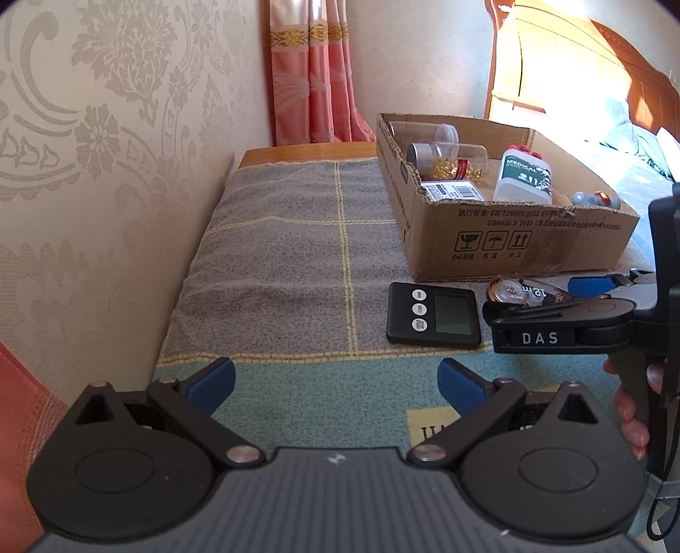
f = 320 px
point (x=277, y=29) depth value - 60.7 cm.
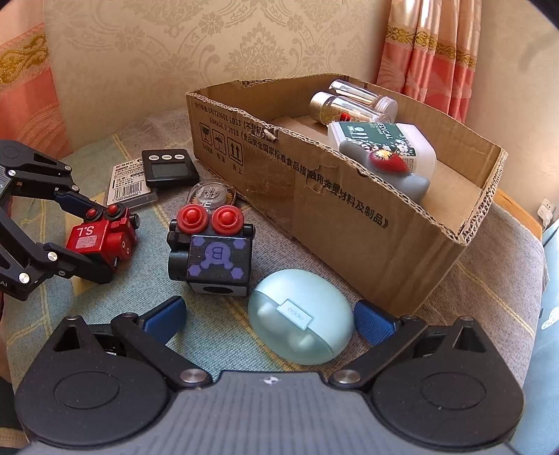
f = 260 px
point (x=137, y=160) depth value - 25.4 cm.
